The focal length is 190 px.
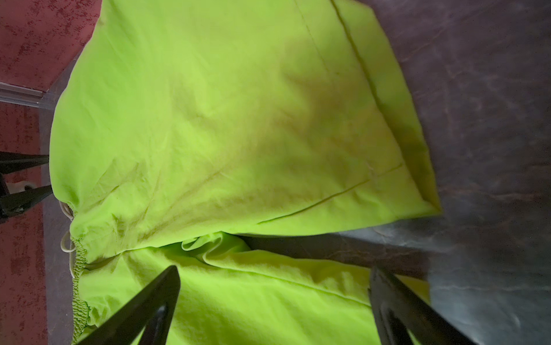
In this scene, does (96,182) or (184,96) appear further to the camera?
(96,182)

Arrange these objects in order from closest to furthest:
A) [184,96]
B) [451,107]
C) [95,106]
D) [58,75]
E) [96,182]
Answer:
[451,107]
[184,96]
[95,106]
[96,182]
[58,75]

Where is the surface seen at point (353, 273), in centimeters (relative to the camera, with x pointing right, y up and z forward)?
(4.8, -5.8, 12.2)

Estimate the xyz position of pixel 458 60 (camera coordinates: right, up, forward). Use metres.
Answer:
(0.096, 0.055, 0.103)

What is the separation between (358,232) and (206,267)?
4.87 inches

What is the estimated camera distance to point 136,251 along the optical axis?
21.1 centimetres

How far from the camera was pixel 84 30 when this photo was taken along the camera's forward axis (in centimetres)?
36.1

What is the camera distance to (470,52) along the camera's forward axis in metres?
0.101

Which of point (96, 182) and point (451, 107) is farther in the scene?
point (96, 182)

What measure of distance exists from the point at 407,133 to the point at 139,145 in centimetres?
27.1

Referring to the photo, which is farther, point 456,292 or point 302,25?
point 302,25

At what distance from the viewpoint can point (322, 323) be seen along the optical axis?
131mm

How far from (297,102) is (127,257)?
238mm

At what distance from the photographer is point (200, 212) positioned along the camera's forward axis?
171 millimetres

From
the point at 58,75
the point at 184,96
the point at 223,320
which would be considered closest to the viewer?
the point at 223,320

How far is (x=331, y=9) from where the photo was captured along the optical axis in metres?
0.123

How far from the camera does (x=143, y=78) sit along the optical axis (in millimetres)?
217

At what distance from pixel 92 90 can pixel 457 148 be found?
0.364m

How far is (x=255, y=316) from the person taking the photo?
0.152 m

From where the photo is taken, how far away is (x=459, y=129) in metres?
0.104

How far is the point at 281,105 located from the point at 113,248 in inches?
11.17

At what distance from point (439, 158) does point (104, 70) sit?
1.095ft

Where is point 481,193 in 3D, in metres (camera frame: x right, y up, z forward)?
(0.104, -0.010, 0.101)
